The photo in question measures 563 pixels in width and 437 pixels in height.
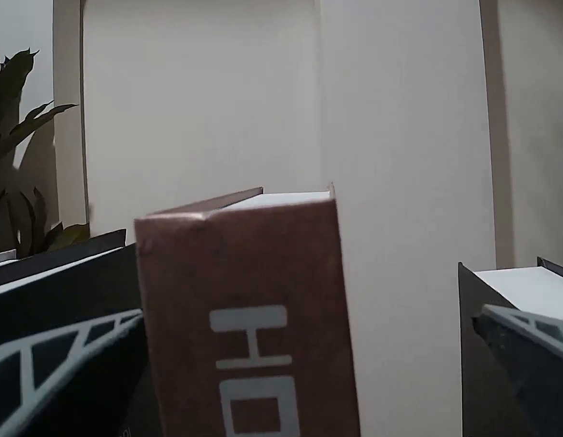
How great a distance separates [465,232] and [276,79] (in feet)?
2.56

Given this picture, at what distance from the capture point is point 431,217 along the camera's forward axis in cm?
136.1

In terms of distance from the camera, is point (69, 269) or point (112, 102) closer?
point (69, 269)

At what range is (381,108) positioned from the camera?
1.34 meters

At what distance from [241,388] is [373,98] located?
1331mm

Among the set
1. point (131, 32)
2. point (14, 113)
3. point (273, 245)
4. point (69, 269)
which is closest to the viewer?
point (273, 245)

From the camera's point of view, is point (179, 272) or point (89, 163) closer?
point (179, 272)

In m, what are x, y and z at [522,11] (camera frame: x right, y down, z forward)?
(0.848, -0.729, 1.492)

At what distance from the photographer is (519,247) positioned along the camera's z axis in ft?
5.10

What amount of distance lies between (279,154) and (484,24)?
85.4 centimetres

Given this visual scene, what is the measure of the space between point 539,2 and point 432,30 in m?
0.54

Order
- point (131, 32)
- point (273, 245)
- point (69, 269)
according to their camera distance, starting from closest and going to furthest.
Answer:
point (273, 245), point (69, 269), point (131, 32)

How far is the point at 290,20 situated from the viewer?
59.32 inches

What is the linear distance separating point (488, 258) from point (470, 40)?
0.67 meters

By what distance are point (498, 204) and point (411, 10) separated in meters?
0.72

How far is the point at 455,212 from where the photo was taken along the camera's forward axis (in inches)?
53.44

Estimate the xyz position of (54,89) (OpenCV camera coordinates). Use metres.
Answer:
(-0.675, -0.372, 1.362)

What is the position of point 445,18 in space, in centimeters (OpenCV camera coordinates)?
(48.8, -60.2, 131.3)

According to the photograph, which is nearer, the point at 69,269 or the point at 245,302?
the point at 245,302

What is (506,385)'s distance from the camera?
17.7 cm

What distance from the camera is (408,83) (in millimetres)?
1332

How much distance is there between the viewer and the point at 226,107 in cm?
153.7

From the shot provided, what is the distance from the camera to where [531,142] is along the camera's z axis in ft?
5.01
